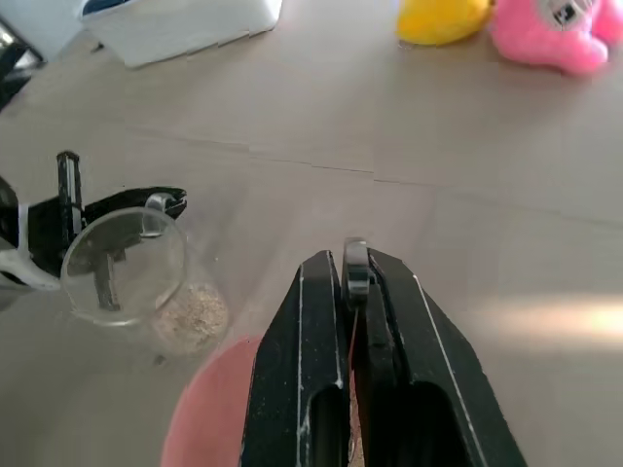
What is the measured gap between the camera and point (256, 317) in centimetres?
27.8

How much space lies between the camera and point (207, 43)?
1.601 ft

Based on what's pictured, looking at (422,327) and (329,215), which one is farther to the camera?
(329,215)

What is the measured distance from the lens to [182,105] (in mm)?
451

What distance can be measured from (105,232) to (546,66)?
353 millimetres

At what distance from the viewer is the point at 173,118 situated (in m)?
0.44

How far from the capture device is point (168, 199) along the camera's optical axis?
269 millimetres

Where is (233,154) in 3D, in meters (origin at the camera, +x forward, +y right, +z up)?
(0.376, -0.073, 0.078)

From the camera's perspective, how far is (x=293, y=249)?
29.9 cm

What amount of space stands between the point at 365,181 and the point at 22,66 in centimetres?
91.1

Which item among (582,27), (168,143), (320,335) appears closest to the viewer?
(320,335)

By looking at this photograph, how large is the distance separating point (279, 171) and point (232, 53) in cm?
22.2

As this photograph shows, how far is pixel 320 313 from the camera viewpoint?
6.9cm

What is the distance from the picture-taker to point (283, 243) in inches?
11.97

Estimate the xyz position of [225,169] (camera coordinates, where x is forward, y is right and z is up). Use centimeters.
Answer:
(36.9, -7.9, 6.2)

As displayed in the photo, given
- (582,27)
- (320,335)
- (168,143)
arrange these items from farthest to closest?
(168,143), (582,27), (320,335)

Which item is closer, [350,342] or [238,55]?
[350,342]

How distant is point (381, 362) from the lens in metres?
0.06

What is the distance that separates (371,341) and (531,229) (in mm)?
233

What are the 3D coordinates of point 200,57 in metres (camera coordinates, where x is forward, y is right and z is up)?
(0.494, -0.139, 0.228)

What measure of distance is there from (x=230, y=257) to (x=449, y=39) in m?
0.27

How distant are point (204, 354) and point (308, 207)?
0.450ft

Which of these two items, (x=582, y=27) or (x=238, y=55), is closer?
(x=582, y=27)
